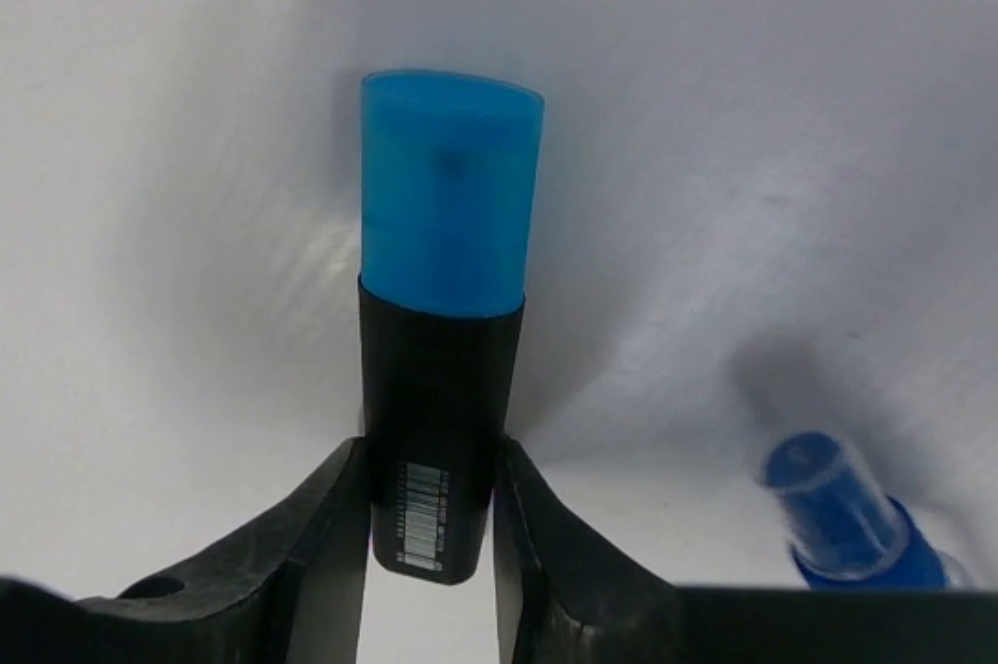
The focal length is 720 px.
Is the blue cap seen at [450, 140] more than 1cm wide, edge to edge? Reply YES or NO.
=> YES
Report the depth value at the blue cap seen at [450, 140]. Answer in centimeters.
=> about 9.6cm
